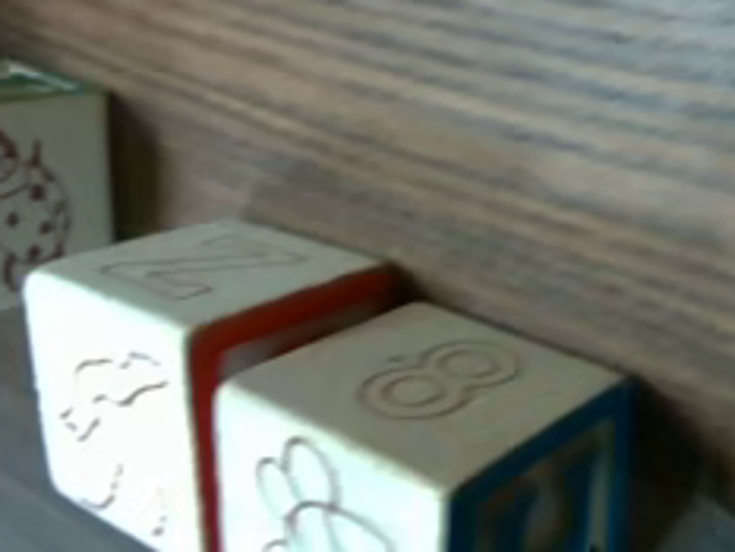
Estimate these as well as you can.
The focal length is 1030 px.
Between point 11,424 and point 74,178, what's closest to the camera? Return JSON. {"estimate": "point 74,178"}
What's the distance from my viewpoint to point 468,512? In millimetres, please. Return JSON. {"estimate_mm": 88}
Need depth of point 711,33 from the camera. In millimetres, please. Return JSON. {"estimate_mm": 88}
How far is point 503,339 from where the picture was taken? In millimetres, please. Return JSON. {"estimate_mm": 113}
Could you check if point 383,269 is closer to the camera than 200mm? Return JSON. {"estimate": true}
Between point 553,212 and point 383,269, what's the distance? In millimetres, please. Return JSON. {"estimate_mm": 26}
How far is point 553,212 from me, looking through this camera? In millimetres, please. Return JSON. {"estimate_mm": 107}
